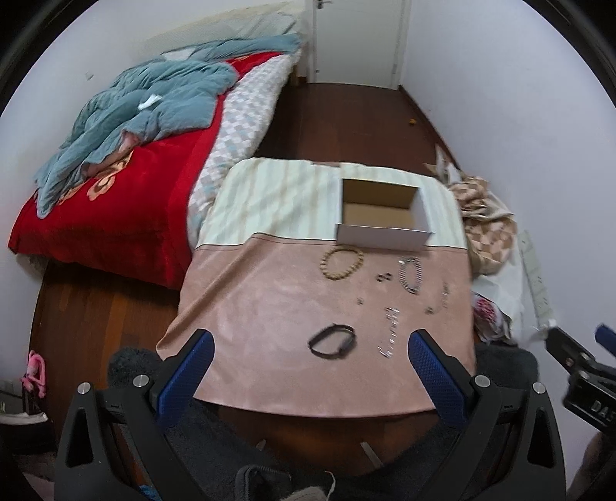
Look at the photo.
Query: What's the distance from my viewpoint to the spot at pixel column 326, row 463? No need to be exact.
Result: About 607 millimetres
Query: Can you tell if the spot at pixel column 306, row 100 is closer to the camera than the spot at pixel column 358, row 181? (Y/N)
Result: N
Query: Of the spot at pixel column 389, row 332 and the spot at pixel column 149, row 236, which one is farther from the camera?
Result: The spot at pixel column 149, row 236
Query: distance from camera to the spot at pixel column 446, row 413? No need to be exact.
Result: About 67 millimetres
Query: Find the distance between the spot at pixel column 377, row 67 and the camera. No need to be exact.
Result: About 1690 millimetres
